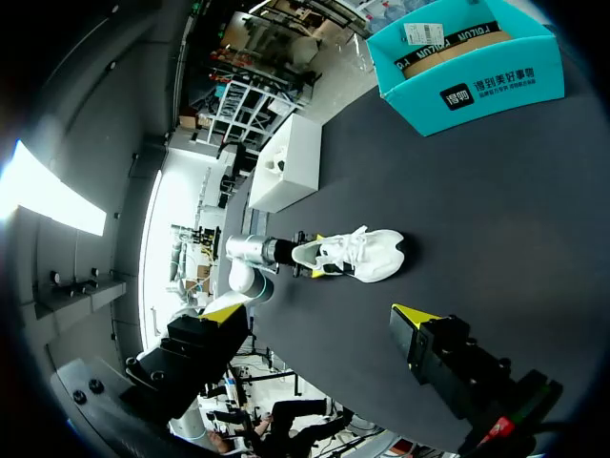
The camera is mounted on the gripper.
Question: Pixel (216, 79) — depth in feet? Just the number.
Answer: 7.1

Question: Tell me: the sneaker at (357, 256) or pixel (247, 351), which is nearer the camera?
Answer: sneaker at (357, 256)

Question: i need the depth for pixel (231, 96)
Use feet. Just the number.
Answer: 8.8

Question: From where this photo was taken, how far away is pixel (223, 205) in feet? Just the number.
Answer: 12.3

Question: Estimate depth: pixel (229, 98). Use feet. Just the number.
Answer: 8.9

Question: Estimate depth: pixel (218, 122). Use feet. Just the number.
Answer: 12.5

